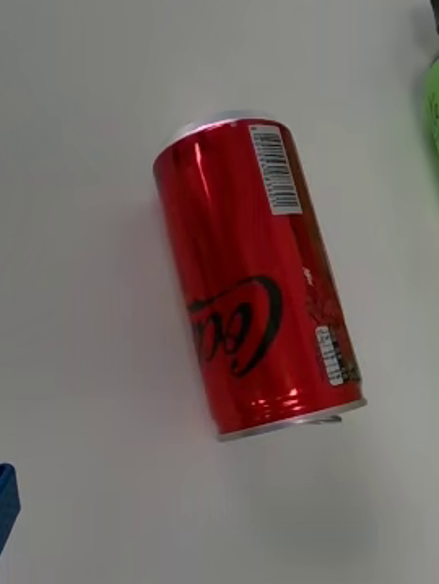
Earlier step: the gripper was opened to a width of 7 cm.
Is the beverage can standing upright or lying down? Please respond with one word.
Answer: Lying
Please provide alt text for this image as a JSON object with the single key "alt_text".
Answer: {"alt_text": "A red can with dark script lettering and a white barcode label lies on its side on a light gray surface."}
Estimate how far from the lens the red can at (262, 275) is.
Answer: 7.9 inches
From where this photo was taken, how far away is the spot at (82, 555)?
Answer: 8.2 inches
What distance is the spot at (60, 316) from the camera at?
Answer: 9.0 inches
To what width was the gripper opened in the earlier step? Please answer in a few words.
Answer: 7 cm
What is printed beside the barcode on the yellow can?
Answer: The can that bears the barcode is red, not yellow.
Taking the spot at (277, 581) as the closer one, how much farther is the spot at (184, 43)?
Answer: 2.1 inches
